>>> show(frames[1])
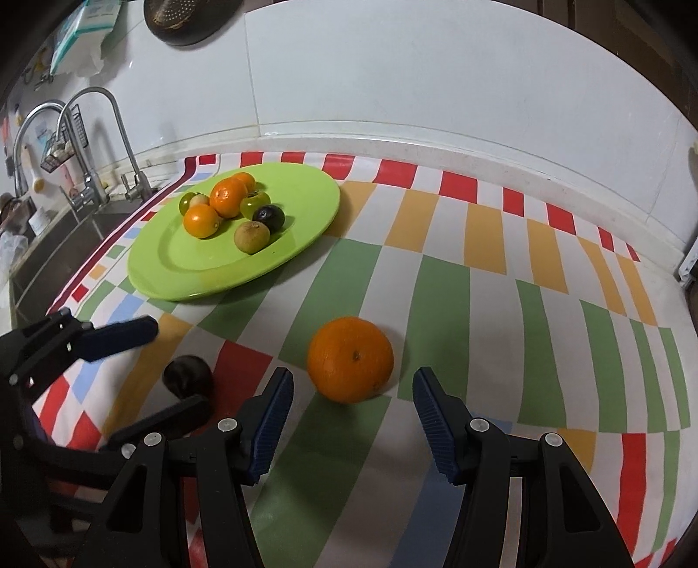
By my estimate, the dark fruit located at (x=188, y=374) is 0.116 m from the camera.
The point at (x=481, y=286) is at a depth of 0.179 m.
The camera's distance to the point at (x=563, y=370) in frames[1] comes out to 0.131 m.
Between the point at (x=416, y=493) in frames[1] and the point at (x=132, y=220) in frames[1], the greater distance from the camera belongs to the point at (x=132, y=220) in frames[1].
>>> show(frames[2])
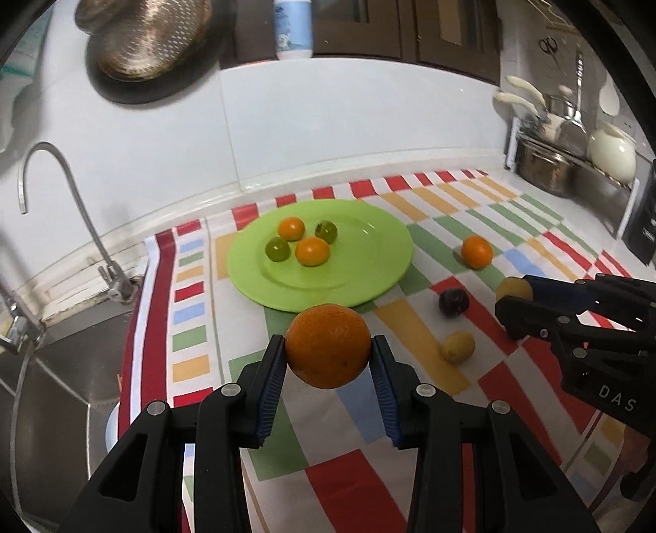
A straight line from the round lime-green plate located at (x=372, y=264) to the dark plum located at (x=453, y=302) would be 0.100 m long.
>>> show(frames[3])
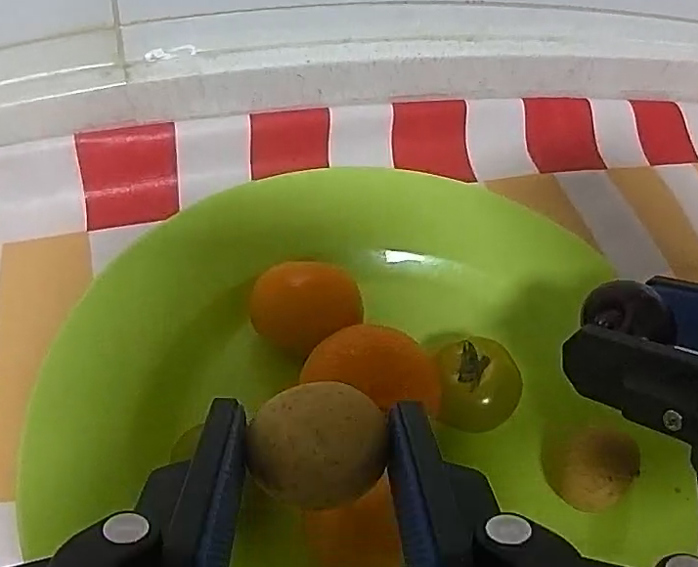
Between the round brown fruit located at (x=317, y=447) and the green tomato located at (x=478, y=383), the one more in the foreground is the round brown fruit.
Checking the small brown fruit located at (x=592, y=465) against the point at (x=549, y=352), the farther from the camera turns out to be the point at (x=549, y=352).
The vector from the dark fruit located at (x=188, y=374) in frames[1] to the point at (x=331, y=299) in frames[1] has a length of 0.099 m.
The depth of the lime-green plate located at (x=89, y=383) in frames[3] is 0.165 m.
